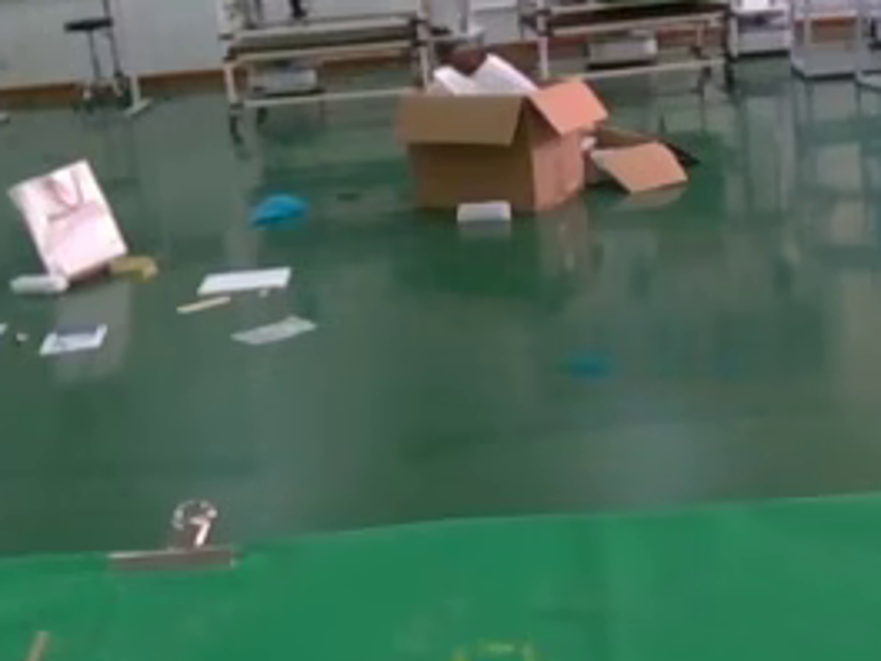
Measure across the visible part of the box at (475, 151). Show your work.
Physical size ≈ 60.1 cm
Opposite edges: (410, 158), (583, 142)
Apparent size = sqrt((583 - 410)^2 + (158 - 142)^2) = 174 px
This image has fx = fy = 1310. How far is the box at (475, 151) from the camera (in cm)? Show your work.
Depth = focal length * physical size / apparent size = 1310 * 60.1 / 174 = 452.5 cm
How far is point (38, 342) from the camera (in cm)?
365.9
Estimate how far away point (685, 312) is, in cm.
353.2
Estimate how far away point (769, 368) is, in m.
3.127
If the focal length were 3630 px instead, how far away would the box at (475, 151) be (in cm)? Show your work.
Depth = focal length * physical size / apparent size = 3630 * 60.1 / 174 = 1253.8 cm
